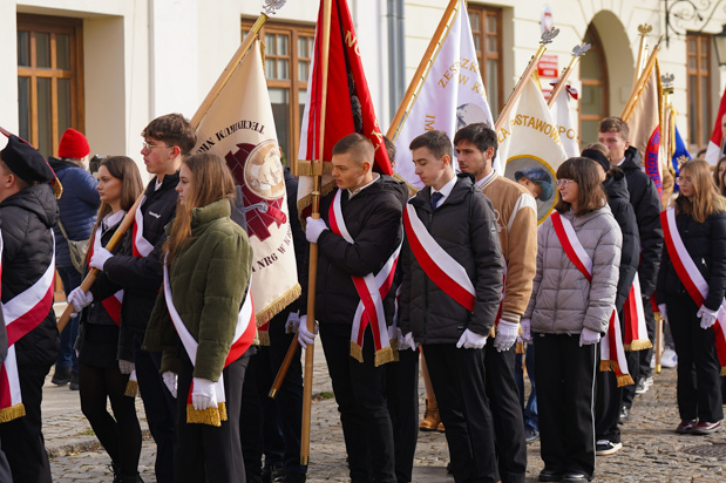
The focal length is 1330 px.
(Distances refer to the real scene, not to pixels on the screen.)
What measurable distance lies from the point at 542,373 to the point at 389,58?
27.6ft

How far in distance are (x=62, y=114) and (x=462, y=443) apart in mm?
7340

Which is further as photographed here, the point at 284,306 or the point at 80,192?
the point at 80,192

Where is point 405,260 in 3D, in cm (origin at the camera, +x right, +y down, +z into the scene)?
(20, 9, 639)

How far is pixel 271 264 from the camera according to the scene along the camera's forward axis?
6.63 m

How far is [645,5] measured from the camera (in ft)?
63.5

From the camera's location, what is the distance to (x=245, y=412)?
22.1ft

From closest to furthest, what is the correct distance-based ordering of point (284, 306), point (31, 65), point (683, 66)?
point (284, 306)
point (31, 65)
point (683, 66)

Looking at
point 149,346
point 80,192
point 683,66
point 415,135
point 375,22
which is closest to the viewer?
point 149,346

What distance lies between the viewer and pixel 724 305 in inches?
340

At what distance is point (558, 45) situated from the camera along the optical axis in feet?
57.3

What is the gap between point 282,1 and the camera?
22.3 feet

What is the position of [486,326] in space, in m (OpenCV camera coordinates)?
(0.57, 0.39, 6.15)

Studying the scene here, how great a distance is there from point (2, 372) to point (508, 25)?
12.4 m

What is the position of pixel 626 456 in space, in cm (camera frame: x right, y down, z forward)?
(150, 122, 760)

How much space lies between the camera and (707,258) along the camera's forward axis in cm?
839

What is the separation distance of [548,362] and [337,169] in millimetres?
1654

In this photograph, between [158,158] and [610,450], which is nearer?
[158,158]

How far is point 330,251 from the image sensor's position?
250 inches

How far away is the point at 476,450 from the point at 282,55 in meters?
8.63

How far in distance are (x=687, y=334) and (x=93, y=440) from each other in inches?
147

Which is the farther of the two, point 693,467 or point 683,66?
point 683,66

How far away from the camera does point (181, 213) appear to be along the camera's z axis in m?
5.31
